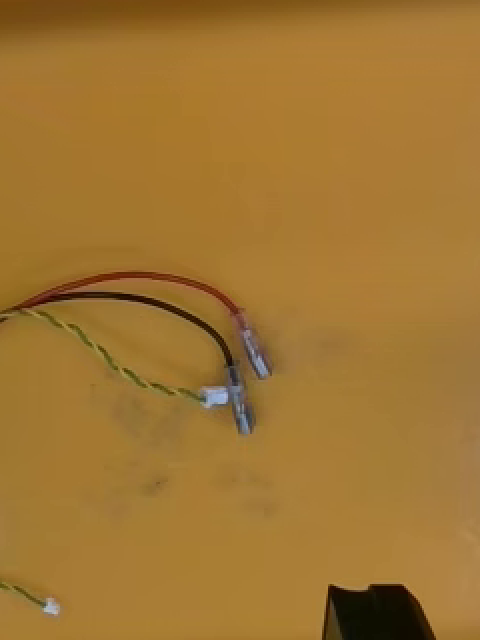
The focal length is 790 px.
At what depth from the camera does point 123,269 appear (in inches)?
9.18

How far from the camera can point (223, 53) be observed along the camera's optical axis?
0.209 m

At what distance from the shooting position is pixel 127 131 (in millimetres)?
216

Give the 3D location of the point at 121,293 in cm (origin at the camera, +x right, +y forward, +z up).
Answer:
(-3.6, 23.6, 0.8)

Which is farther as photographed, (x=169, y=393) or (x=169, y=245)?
(x=169, y=393)

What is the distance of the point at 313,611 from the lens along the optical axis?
0.292 metres

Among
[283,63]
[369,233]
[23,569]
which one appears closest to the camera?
[283,63]

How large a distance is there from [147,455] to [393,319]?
8.9 centimetres

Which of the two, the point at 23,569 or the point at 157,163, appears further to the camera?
the point at 23,569

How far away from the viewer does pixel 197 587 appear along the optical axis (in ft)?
0.933

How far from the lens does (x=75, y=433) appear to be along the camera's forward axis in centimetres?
25.5

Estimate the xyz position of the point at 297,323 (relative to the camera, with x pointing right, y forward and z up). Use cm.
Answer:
(1.7, 24.5, 0.0)

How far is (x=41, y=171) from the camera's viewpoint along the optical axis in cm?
21.9

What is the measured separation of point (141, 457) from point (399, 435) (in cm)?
8.3

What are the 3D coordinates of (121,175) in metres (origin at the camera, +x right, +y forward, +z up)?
(-0.034, 0.221, 0.041)

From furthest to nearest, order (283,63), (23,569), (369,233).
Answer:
(23,569)
(369,233)
(283,63)

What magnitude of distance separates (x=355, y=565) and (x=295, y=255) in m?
0.115

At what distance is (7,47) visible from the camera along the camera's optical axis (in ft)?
0.666

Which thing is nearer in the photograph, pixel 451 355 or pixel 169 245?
pixel 169 245

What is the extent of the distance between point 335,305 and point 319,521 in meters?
0.078

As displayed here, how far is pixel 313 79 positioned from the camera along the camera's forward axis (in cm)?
21.4

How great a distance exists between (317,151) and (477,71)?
0.158ft

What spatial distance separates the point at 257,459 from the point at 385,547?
0.184 feet
